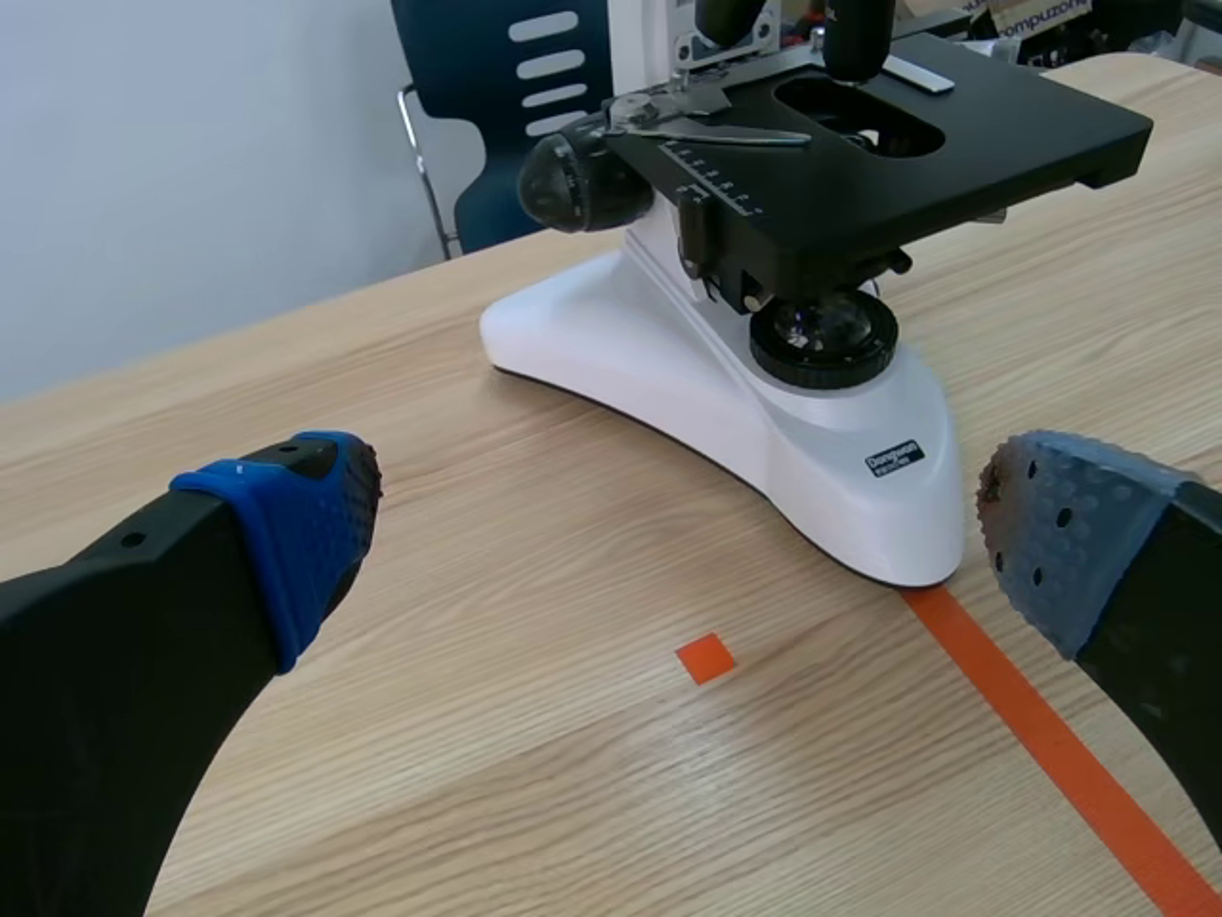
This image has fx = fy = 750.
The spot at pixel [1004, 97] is 7 inches above the tabletop.
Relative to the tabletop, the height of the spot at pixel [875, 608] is 0 inches.
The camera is 12 inches above the tabletop.
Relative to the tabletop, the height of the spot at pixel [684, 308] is 3 inches.
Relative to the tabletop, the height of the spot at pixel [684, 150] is 7 inches.
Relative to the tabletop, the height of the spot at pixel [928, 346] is 0 inches.
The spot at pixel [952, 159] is 7 inches above the tabletop.
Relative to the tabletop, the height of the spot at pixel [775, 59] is 7 inches.
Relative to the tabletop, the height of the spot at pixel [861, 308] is 4 inches.
